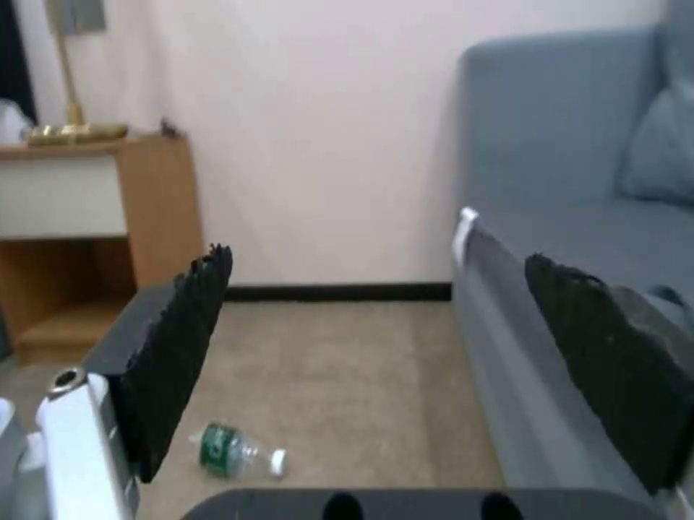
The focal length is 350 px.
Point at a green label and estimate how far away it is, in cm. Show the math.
Location: (215, 443)
Endpoints: (200, 446), (228, 451)
Apparent size = √((228 - 200)² + (451 - 446)²) = 28 px
Actual size ≈ 5.1 cm
Depth = focal length · actual size / apparent size = 350 · 5.1 / 28 = 63.7 cm
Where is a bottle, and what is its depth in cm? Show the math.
Location: (232, 456)
Endpoints: (199, 444), (284, 468)
Apparent size = √((284 - 199)² + (468 - 444)²) = 88 px
Actual size ≈ 15.5 cm
Depth = focal length · actual size / apparent size = 350 · 15.5 / 88 = 61.6 cm
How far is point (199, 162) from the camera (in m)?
1.144
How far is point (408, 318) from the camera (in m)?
1.088
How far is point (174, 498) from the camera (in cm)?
61.3
